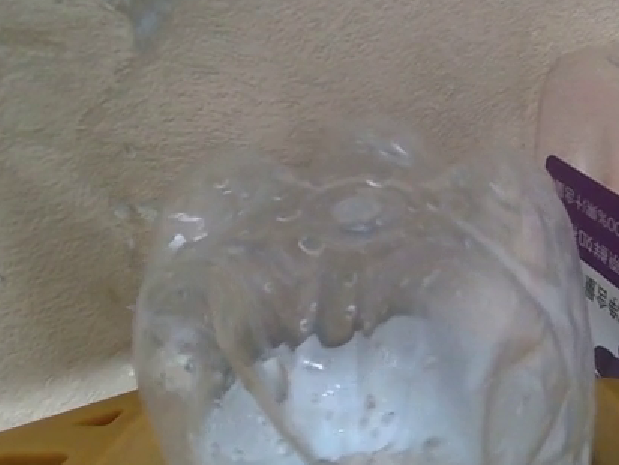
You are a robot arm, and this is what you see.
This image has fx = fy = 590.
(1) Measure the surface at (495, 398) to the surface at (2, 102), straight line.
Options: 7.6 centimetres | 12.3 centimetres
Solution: 7.6 centimetres
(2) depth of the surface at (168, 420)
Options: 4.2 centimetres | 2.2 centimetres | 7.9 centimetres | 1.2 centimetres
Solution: 7.9 centimetres
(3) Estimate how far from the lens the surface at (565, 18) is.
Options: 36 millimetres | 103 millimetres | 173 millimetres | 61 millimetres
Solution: 103 millimetres
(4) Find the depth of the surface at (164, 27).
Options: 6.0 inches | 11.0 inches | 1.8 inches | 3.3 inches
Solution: 3.3 inches
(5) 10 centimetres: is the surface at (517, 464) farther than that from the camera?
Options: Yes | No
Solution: No
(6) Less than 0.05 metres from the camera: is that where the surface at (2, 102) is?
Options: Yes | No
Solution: No
